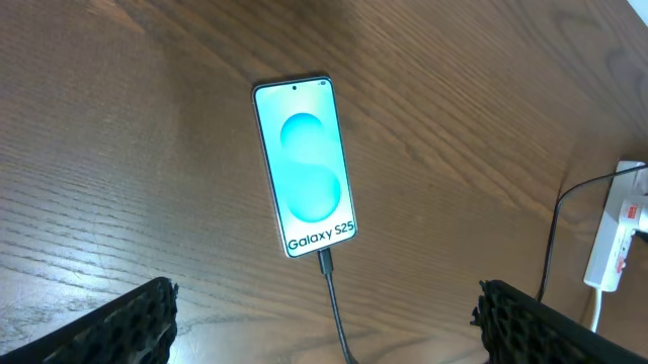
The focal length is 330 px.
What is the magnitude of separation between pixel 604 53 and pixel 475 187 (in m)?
0.31

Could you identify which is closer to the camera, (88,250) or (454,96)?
(88,250)

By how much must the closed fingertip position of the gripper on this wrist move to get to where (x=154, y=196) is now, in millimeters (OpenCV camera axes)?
(-124, -24, 142)

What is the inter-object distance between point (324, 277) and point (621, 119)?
0.53m

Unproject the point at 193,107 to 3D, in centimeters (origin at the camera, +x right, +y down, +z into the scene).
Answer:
(-9.8, -5.6, 24.2)

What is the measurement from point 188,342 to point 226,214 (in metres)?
0.10

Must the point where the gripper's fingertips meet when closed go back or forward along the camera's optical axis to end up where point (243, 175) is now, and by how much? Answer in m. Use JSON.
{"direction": "forward", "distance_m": 0.168}

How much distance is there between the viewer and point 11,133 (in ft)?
0.65

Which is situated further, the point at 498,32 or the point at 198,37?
the point at 498,32

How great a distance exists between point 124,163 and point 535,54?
0.46 meters

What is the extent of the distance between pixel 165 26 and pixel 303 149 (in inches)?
5.20

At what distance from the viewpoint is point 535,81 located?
0.41m

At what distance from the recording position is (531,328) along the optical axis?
0.243 feet

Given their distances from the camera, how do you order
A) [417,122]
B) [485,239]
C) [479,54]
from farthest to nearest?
[485,239] → [479,54] → [417,122]

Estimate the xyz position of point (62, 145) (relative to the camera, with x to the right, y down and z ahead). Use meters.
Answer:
(-0.171, -0.025, 0.210)

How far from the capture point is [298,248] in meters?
0.28

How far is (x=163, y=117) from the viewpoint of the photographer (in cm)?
23.4

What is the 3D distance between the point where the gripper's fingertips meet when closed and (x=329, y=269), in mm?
211

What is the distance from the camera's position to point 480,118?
14.66 inches

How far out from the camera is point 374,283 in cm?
33.1

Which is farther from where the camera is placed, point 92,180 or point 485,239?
point 485,239

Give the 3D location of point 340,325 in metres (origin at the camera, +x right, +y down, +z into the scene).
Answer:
(0.014, 0.138, 0.318)

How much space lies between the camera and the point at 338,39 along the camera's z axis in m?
0.29

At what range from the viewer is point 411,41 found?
320mm

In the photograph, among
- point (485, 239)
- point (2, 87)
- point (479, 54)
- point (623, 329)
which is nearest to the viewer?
point (2, 87)

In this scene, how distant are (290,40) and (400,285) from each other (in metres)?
0.26

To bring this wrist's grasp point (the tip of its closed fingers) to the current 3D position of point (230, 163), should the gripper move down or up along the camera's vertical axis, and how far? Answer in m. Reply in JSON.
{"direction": "up", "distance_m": 0.049}
